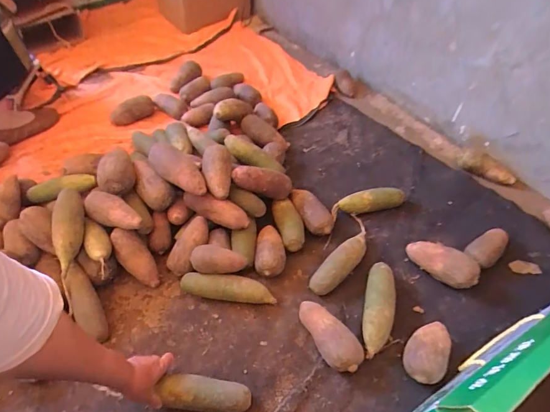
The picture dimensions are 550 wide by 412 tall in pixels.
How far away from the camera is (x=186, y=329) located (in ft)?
2.395

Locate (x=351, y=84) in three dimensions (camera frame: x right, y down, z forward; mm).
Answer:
(256, -418, 1259)

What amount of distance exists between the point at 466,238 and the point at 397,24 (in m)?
0.665

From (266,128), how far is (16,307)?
86.2 cm

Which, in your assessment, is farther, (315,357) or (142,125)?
(142,125)

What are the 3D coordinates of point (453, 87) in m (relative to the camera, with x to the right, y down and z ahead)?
(0.500, -0.335, 1.066)

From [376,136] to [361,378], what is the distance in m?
0.736

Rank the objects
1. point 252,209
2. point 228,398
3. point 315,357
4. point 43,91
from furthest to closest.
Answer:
point 43,91
point 252,209
point 315,357
point 228,398

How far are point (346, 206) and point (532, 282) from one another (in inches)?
16.93

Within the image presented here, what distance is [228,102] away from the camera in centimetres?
102.6

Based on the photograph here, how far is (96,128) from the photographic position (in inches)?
41.26

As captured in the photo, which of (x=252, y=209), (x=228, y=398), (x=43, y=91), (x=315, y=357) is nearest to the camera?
(x=228, y=398)

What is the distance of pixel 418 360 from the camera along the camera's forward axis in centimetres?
68.0

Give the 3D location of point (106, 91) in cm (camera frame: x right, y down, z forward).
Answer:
(-56.6, -38.5, 115.1)

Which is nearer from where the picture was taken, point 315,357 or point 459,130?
point 315,357

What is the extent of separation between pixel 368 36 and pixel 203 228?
858 millimetres

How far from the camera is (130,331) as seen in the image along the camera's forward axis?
2.384 feet

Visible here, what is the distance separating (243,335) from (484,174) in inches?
31.02

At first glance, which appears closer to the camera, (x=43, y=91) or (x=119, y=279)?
(x=119, y=279)

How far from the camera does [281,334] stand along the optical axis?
74.8 centimetres

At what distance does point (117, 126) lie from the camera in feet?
3.474

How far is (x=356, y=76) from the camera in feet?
4.172

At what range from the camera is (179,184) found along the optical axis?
2.599 ft
